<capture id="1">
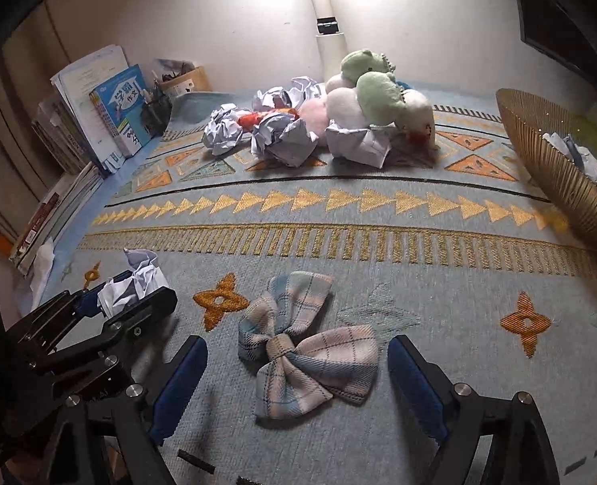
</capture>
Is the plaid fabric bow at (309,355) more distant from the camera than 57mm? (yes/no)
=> Yes.
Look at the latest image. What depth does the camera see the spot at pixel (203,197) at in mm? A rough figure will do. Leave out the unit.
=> 238
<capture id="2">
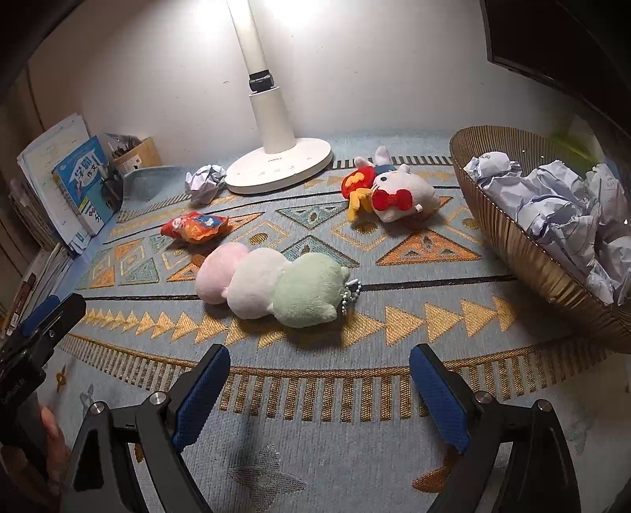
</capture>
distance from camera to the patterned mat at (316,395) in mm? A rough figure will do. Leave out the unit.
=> 123
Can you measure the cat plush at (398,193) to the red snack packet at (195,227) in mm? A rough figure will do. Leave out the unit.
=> 181
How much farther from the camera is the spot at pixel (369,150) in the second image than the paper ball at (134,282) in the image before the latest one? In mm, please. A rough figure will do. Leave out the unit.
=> 175
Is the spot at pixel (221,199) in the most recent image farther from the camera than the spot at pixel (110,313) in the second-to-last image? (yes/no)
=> Yes.
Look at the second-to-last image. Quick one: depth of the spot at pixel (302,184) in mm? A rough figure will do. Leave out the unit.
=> 212
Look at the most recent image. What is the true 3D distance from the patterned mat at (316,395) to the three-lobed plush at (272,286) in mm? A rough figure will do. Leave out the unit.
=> 70
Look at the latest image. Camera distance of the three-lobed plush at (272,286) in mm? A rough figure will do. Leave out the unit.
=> 148
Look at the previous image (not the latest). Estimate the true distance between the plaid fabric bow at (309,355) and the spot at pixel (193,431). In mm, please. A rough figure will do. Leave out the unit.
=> 83
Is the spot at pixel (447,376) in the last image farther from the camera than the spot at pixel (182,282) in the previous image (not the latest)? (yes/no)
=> No.
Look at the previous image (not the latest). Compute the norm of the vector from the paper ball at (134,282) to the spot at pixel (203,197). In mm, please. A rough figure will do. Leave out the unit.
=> 127
